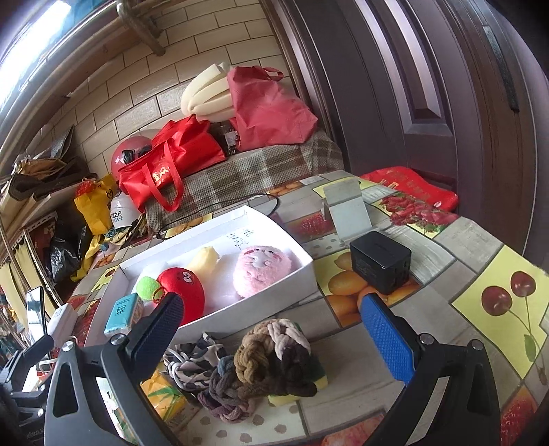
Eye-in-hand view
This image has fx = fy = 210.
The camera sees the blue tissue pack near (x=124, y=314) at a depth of 21.5 cm.
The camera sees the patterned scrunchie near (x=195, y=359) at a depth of 14.1 cm.
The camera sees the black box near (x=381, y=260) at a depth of 18.0 cm.
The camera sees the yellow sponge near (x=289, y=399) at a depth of 11.8 cm.
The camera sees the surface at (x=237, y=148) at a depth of 77.3 cm.
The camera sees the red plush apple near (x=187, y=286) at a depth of 20.6 cm.
